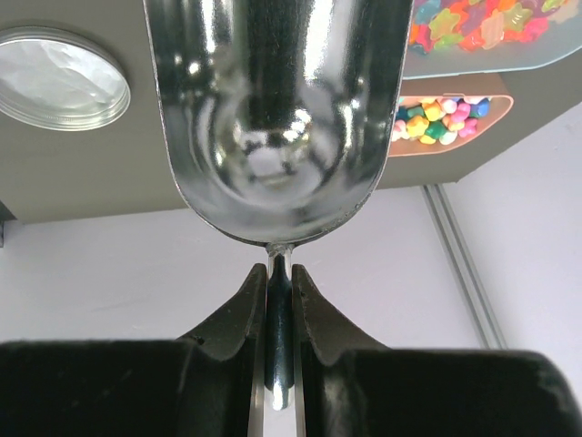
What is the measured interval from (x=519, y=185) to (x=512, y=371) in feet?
2.167

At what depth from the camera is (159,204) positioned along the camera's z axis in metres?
0.464

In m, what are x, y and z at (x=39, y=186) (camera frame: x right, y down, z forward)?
(-0.254, -0.036, 0.356)

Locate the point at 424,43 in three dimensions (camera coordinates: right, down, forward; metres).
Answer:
(0.099, -0.132, 0.262)

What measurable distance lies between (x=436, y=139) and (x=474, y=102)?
0.239ft

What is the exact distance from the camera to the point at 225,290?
528 millimetres

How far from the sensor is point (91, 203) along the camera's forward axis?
417 mm

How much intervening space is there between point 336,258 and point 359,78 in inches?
20.58

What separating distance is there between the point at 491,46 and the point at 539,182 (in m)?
0.363

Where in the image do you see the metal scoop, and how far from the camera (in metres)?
(274,118), 0.100 metres

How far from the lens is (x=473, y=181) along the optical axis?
66.3 centimetres

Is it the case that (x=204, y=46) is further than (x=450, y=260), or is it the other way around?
(x=450, y=260)

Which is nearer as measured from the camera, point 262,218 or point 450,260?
point 262,218

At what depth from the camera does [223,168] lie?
0.334 ft

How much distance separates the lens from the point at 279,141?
0.102 m

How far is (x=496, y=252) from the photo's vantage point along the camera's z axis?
63.8cm

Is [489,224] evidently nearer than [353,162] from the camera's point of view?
No

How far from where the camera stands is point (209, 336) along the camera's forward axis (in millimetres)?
77
